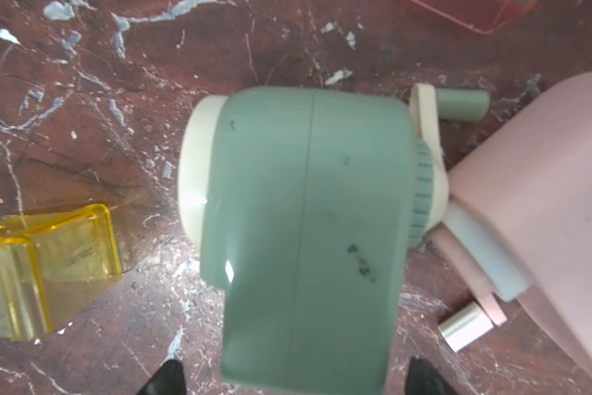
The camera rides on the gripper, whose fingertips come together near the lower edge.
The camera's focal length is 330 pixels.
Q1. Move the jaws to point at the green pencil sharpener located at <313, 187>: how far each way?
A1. Right: 0.2 inches, up: 1.9 inches.

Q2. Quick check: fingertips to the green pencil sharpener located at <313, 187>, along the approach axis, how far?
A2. 0.6 inches.

